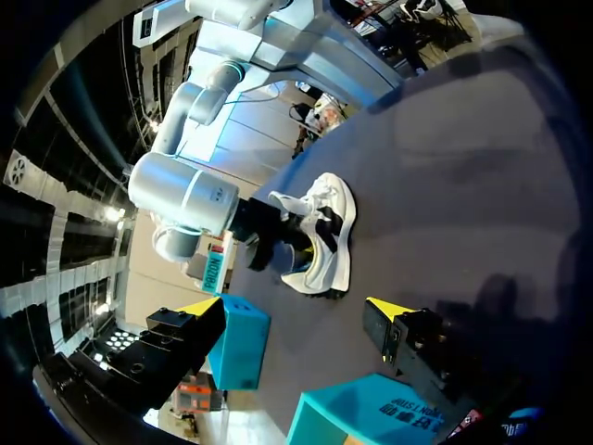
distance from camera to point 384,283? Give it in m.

approximately 0.296 m

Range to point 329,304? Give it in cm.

approximately 39.1 cm

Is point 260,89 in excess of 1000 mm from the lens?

yep

